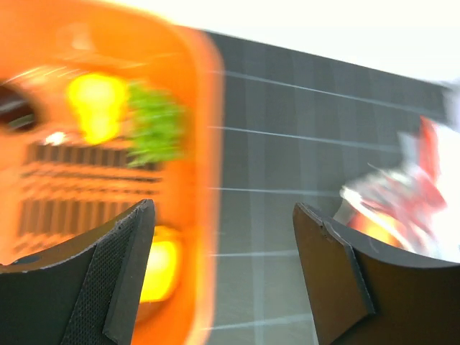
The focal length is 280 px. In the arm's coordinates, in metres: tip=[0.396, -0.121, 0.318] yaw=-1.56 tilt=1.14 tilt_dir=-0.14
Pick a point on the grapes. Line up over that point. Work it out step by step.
Grapes: pixel (154, 126)
Where the gripper would land: (166, 229)
Offset right in the image ≈ -0.022 m
Offset up in the image ≈ 0.145 m
Image right, in the arm's axes = (cos(yaw), sin(yaw)) = (cos(-1.56), sin(-1.56)) = (0.011, -1.000)
Image up, in the arm's axes = (-sin(yaw), cos(yaw)) = (1.000, 0.011)
Move = offset right × image right + offset up × image up = -0.022 × (0.011, -1.000) + 0.145 × (1.000, 0.011) = (0.145, 0.024) m
Goal = tip + move = (0.396, -0.121) + (0.145, 0.024) = (0.541, -0.097) m
Distance to move = √(0.145² + 0.024²) = 0.147 m
Lined up before the move (within 0.02 m)? 0.147 ≥ 0.02, so no
